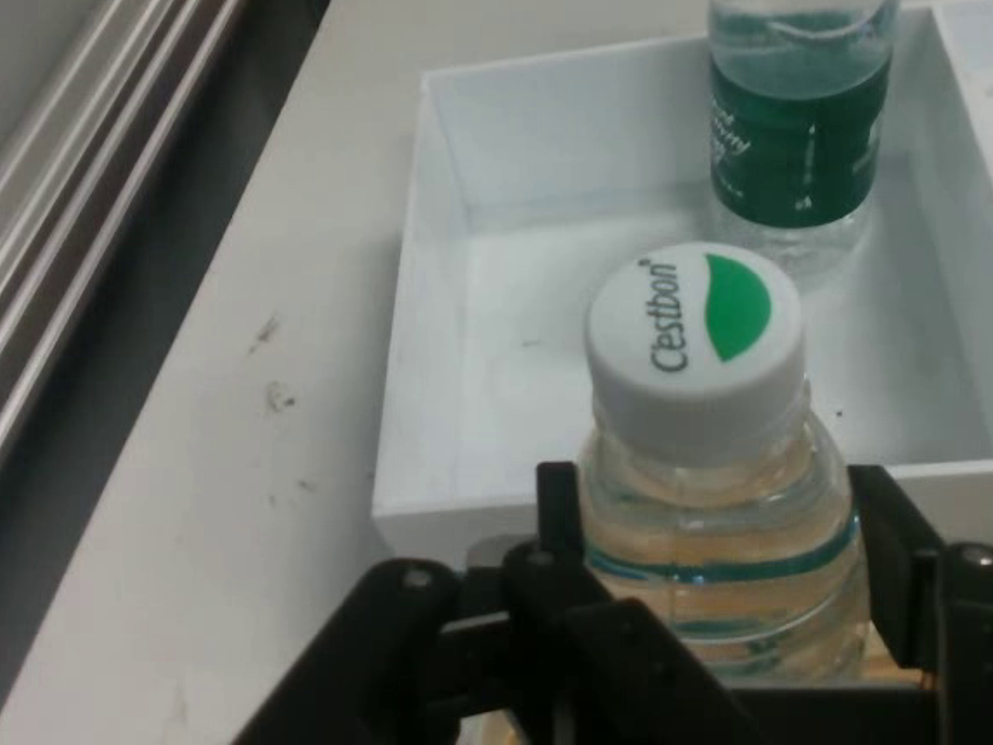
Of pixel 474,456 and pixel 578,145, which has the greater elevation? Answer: pixel 578,145
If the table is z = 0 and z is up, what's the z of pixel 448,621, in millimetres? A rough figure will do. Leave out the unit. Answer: 212
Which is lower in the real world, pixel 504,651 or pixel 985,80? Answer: pixel 985,80
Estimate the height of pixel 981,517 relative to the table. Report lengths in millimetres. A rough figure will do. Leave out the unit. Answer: 55
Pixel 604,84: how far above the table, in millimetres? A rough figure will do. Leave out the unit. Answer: 66
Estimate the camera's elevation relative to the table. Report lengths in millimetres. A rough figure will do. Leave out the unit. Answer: 334
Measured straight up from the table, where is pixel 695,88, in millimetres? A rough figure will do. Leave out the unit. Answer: 56
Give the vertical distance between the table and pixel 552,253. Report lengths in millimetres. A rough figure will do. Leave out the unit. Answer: 0
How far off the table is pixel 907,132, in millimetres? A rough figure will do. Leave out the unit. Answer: 22
